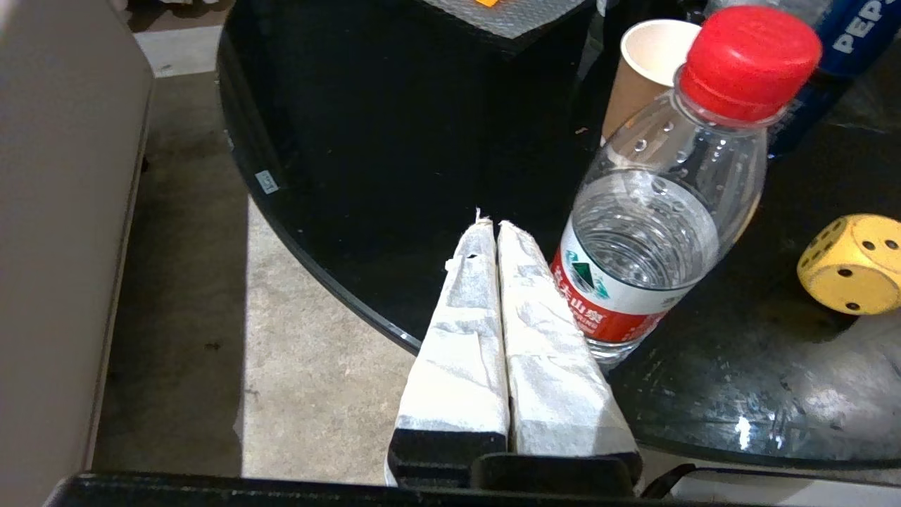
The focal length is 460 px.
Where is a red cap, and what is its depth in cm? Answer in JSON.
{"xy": [751, 64], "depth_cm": 12.3}
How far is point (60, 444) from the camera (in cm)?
48.0
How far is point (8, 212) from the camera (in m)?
0.459
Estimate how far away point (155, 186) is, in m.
0.920
